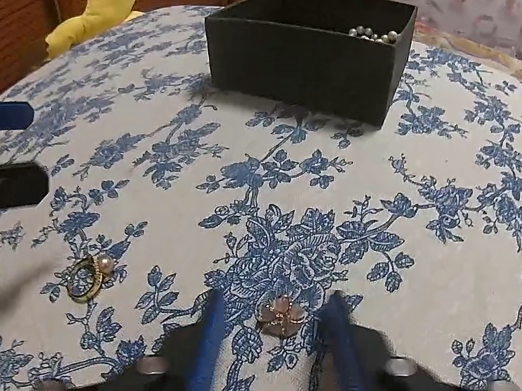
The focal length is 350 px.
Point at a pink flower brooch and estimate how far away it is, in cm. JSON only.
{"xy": [282, 314], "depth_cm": 12.8}
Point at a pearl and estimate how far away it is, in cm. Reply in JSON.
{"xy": [88, 278], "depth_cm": 13.9}
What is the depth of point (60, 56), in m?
0.338
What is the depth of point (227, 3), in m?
1.228
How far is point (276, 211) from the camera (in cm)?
16.4
